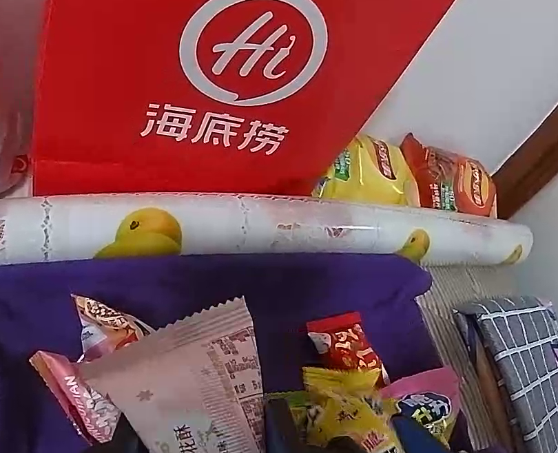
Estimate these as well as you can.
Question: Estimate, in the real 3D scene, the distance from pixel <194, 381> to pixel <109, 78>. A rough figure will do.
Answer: approximately 18 cm

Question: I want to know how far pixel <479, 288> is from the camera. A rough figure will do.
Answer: approximately 50 cm

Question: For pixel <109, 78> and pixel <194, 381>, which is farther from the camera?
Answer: pixel <109, 78>

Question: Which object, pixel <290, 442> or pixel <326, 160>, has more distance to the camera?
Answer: pixel <326, 160>

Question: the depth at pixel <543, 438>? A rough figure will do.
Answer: approximately 34 cm

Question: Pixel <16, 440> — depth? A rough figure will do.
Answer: approximately 16 cm

